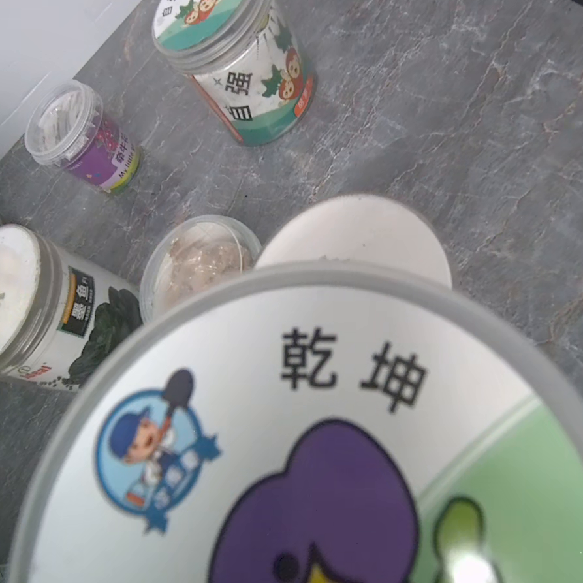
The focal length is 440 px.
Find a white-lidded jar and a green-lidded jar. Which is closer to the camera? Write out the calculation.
White-lidded jar: at (36, 315), depth ≈ 23.9 cm
Green-lidded jar: at (223, 34), depth ≈ 26.4 cm
Comparison: 23.9 < 26.4
Closer: white-lidded jar
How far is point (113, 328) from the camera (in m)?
0.282
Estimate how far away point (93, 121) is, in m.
0.338
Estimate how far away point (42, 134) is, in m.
0.352
